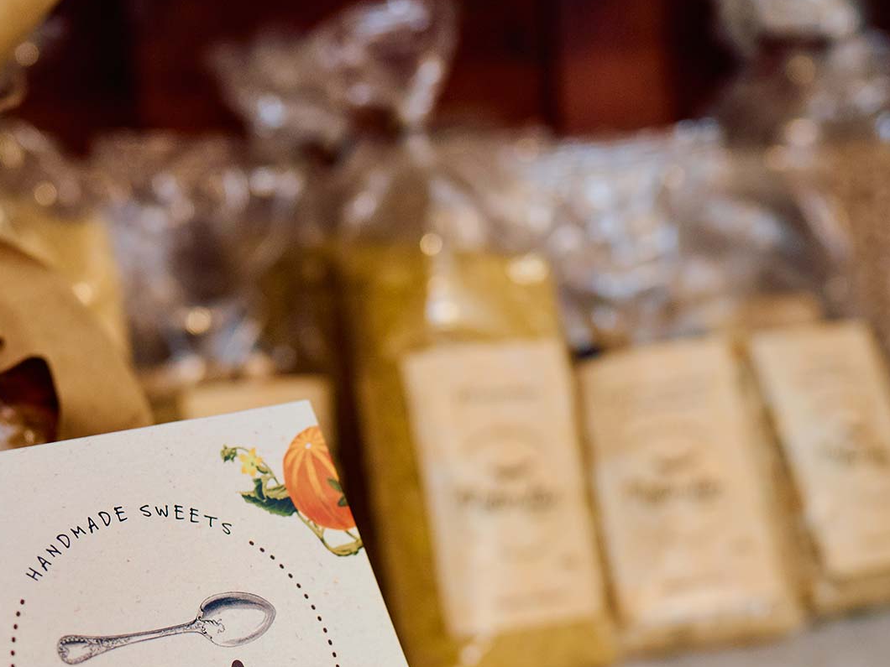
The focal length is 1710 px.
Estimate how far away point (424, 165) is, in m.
0.646
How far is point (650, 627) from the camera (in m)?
0.625
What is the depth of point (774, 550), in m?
0.636
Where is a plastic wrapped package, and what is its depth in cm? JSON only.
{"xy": [458, 384], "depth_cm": 59.3}
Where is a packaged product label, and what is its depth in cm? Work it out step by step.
Pixel: (501, 486)
Edges: (479, 344), (526, 624)
Size in the image = √((526 - 479)² + (624 - 344)²) = 284 px
True size ≈ 9.9 cm
Distance from the camera = focal length × true size / size in the image = 1710 × 9.9 / 284 = 59.6 cm
